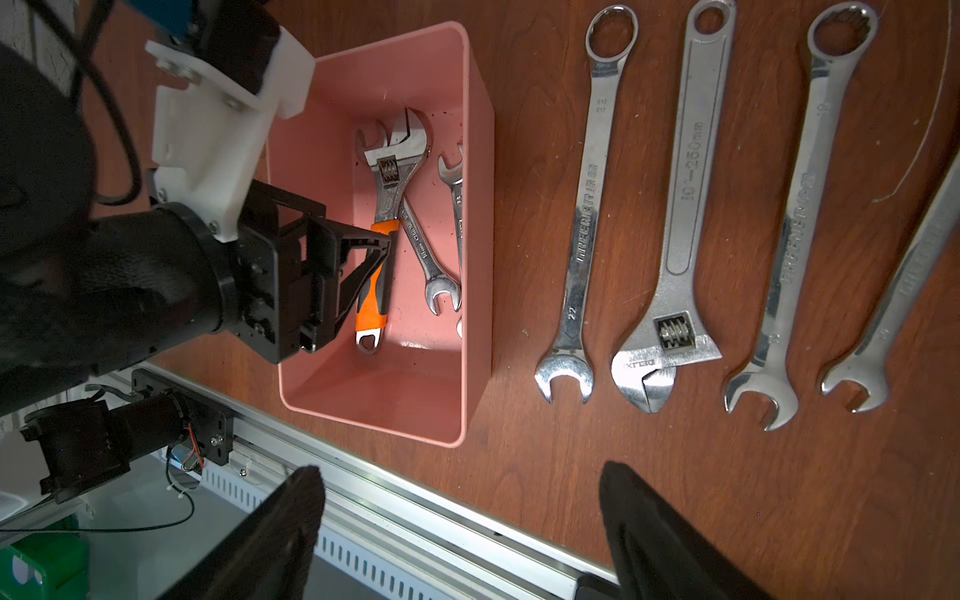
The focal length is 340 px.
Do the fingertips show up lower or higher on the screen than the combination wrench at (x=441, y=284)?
The fingertips are lower in the photo.

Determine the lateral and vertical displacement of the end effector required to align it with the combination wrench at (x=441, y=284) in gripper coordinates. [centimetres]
Move the gripper 2.6 centimetres left and 3.1 centimetres down.

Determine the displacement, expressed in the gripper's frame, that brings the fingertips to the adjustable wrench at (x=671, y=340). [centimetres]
In the end effector's own frame, reaching the adjustable wrench at (x=671, y=340) takes a move of 13.4 centimetres right, 3.7 centimetres down and 12.9 centimetres forward.

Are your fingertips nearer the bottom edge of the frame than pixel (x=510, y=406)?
Yes.

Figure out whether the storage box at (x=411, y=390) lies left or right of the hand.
Pretty sure it's left.

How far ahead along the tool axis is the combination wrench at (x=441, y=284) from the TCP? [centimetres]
19.9 centimetres ahead.

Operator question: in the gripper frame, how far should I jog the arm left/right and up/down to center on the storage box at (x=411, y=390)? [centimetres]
The sideways and vertical offset from the gripper's axis to the storage box at (x=411, y=390) is 4.9 centimetres left and 9.8 centimetres down.

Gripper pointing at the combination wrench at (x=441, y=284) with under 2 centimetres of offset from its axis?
No.

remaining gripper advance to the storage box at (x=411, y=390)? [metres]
About 0.151 metres.

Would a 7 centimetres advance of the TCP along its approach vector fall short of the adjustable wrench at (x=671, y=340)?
Yes.

